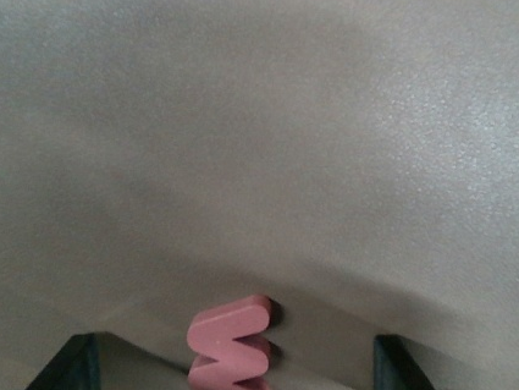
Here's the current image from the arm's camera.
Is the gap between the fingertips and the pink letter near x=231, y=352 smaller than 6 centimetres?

yep

